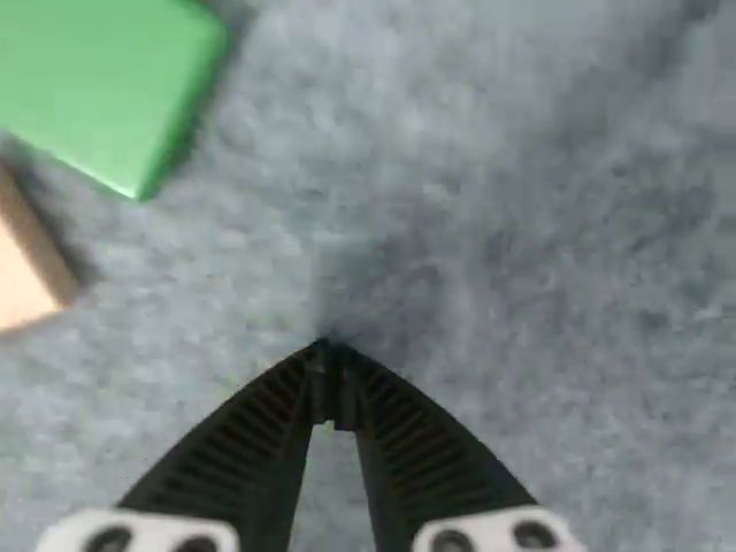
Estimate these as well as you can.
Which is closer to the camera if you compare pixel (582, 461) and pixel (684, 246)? pixel (684, 246)
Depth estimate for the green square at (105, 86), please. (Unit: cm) approximately 9.9 cm
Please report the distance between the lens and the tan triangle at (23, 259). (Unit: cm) approximately 11.4 cm
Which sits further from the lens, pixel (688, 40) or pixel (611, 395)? pixel (611, 395)
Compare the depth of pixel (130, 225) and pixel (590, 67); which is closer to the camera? pixel (590, 67)
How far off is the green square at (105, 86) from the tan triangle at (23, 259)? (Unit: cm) approximately 4.3 cm
